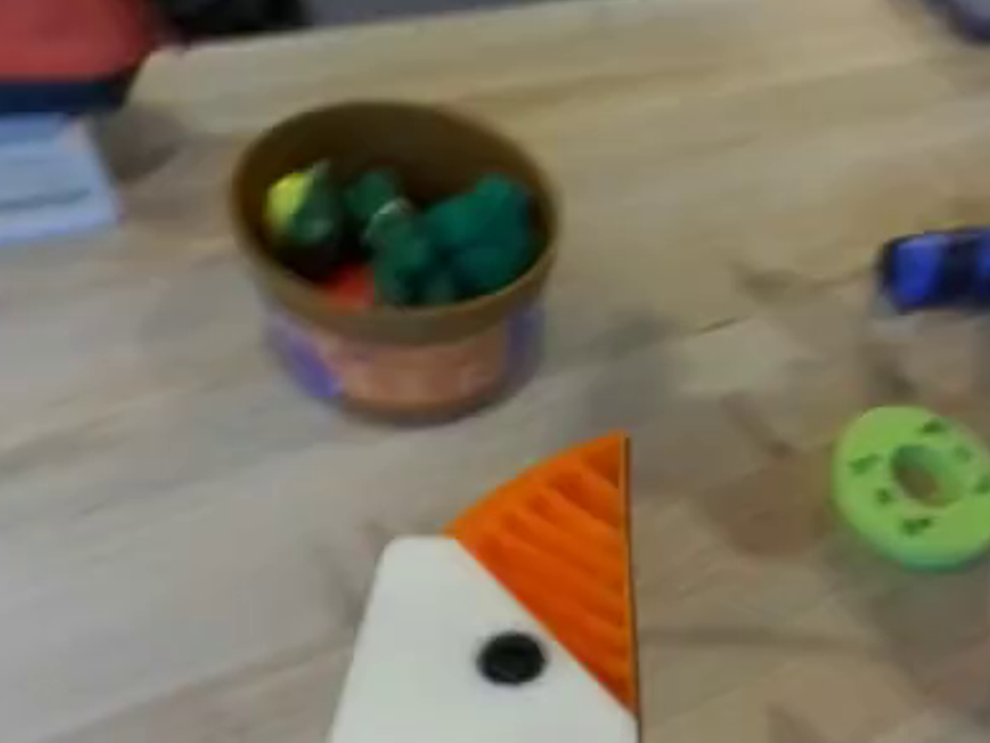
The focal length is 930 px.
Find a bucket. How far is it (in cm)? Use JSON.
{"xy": [398, 362], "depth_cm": 39.3}
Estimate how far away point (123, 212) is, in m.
0.490
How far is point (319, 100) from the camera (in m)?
0.570
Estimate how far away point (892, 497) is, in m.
0.455
